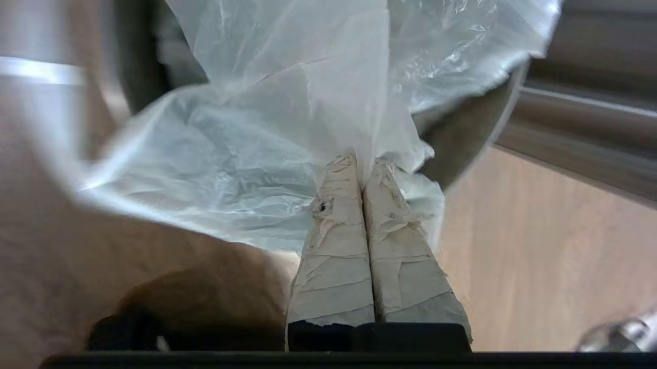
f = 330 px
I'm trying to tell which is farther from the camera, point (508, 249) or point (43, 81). point (508, 249)
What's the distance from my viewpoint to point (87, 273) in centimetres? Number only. 46.1
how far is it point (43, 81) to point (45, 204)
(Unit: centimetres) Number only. 15.1
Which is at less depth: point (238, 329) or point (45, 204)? point (45, 204)
